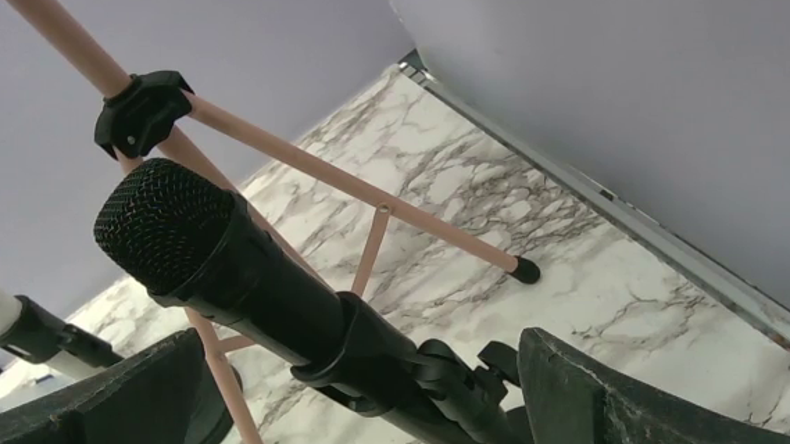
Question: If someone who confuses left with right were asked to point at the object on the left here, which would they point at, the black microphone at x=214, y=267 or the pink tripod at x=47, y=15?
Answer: the black microphone

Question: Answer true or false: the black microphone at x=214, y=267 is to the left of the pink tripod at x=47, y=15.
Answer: false

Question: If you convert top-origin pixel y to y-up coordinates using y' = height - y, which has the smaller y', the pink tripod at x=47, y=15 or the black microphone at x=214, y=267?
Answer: the black microphone

